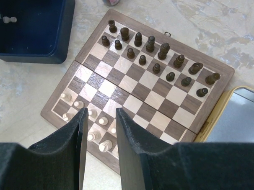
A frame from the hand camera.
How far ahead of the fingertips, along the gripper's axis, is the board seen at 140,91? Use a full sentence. The fingertips would draw even with the board seen at 140,91 after a forward move of 0.147 meters.
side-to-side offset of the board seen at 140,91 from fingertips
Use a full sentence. Relative to the jaws, the side-to-side position of the board seen at 140,91 is 0.075 meters right.
